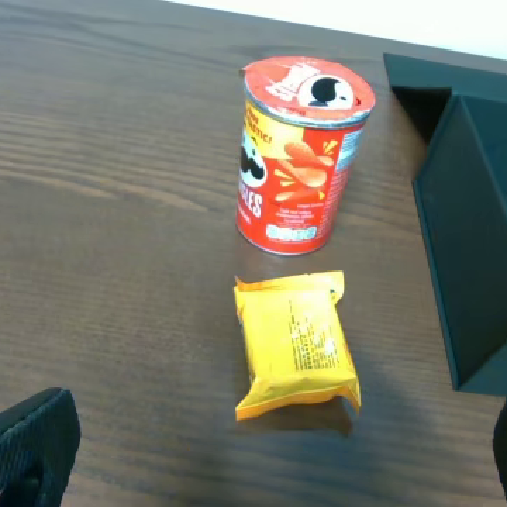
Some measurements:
<question>Question for the scene: gripper goes 10 centimetres ahead in its facing direction — is the can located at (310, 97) still beyond it?</question>
<answer>yes</answer>
<question>Please tell me if, in the camera image, the end effector must shift up or down to be aimed at the can.</question>
<answer>up</answer>
